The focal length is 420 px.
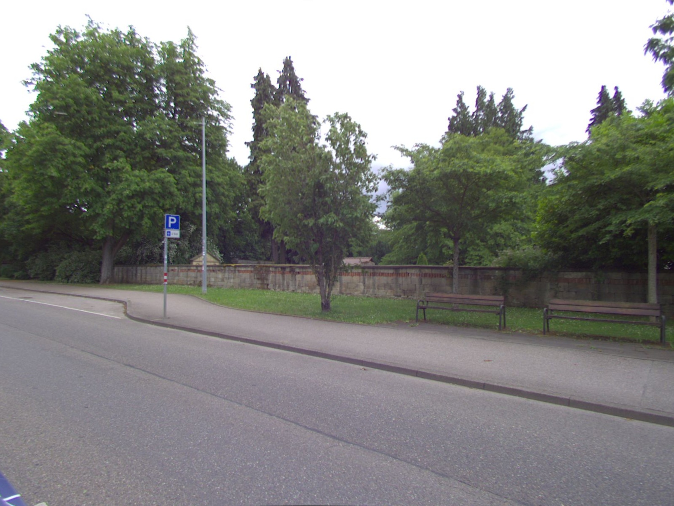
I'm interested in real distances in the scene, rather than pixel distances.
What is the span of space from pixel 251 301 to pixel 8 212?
30.9 m

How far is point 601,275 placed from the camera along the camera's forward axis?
44.5ft

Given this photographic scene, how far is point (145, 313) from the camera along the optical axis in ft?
43.7

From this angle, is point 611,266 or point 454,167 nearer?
point 454,167

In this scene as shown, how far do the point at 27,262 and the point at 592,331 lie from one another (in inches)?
1771

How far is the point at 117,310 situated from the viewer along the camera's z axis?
14.9 metres

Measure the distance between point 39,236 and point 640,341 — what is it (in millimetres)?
39305

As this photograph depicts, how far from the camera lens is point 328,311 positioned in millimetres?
12464

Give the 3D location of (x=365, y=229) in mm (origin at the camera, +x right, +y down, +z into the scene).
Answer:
(823, -671, 12441)

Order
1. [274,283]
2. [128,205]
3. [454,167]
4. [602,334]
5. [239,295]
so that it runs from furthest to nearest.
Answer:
1. [128,205]
2. [274,283]
3. [239,295]
4. [454,167]
5. [602,334]

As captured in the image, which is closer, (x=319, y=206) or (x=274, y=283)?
(x=319, y=206)

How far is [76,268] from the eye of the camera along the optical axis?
2998 centimetres

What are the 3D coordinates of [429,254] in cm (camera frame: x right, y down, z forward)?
(790, 16, 3677)

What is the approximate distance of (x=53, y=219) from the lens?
2945cm

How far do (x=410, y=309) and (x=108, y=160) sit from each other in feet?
69.0

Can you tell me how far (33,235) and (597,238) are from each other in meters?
37.0

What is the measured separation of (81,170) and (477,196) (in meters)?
22.5

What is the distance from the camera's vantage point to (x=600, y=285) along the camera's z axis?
13534 millimetres

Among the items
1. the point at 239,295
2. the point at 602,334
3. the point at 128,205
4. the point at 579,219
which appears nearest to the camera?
the point at 602,334

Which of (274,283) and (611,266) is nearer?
(611,266)

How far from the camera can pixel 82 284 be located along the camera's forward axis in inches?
1174

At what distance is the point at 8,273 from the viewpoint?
3642 centimetres

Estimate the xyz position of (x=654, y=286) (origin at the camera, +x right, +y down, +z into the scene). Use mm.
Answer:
(9257, 936, 12913)
